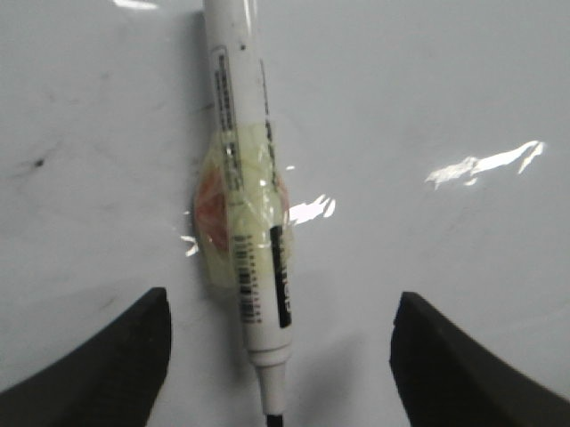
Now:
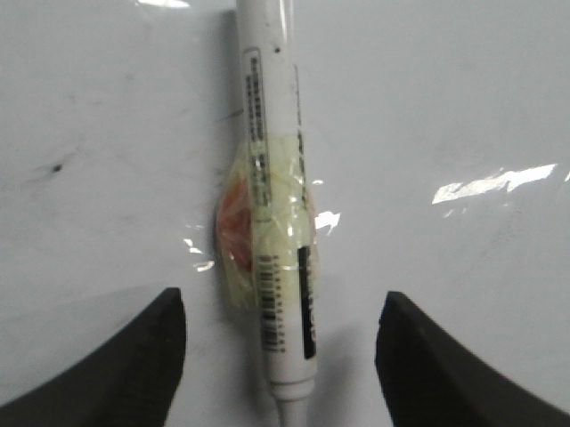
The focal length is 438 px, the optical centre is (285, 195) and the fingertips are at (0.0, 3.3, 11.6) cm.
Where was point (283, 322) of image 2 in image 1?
[258, 295]
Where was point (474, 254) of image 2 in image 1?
[443, 229]
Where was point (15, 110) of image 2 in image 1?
out of view
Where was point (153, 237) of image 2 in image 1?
[134, 224]
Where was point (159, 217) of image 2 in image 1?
[139, 205]
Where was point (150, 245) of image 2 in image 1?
[131, 232]
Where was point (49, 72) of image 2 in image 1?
[28, 73]
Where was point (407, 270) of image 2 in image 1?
[382, 249]
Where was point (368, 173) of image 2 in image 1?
[339, 158]
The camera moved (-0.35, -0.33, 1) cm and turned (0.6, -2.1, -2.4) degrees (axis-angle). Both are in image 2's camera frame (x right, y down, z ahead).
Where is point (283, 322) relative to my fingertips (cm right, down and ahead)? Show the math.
Match in image 1: (258, 295)
Lens distortion: small
Without the rotation = (258, 295) rotated by (-0.6, 2.1, 2.4) degrees = (270, 299)
Parallax in y = 299 − 322 = -23 px
Pixels from centre = 299 − 195 = 104 px
Depth = (focal length × move down − pixels from centre × move ahead) ÷ parallax = (438 × (-0.33) − 104 × 1) ÷ (-23) = (-144.54 − 104) ÷ (-23) = -248.54 ÷ (-23) = 10.8 cm
Right of the camera = (x − centre x) × depth ÷ focal length = (283 − 285) × 10.8 ÷ 438 = 0.0 cm
Down from the camera = (y − centre y) × depth ÷ focal length = (322 − 195) × 10.8 ÷ 438 = 3.1 cm
Offset = (right, down, depth) − fingertips = (0.0, 3.1, 10.8) − (0.0, 3.3, 11.6) = (0.0, -0.2, -0.8) cm
Is that point where the fingertips would close? yes
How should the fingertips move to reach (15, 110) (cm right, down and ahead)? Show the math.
Match in image 1: out of view, so can't triangulate
Depth ≈ 11.5 cm
Right of the camera = (x − centre x) × depth ÷ focal length = (15 − 285) × 11.5 ÷ 438 = -7.1 cm
Down from the camera = (y − centre y) × depth ÷ focal length = (110 − 195) × 11.5 ÷ 438 = -2.2 cm
Offset = (right, down, depth) − fingertips = (-7.1, -2.2, 11.5) − (0.0, 3.3, 11.6) = (-7.1, -5.5, -0.1) cm
Is that point where the fingertips would close? no
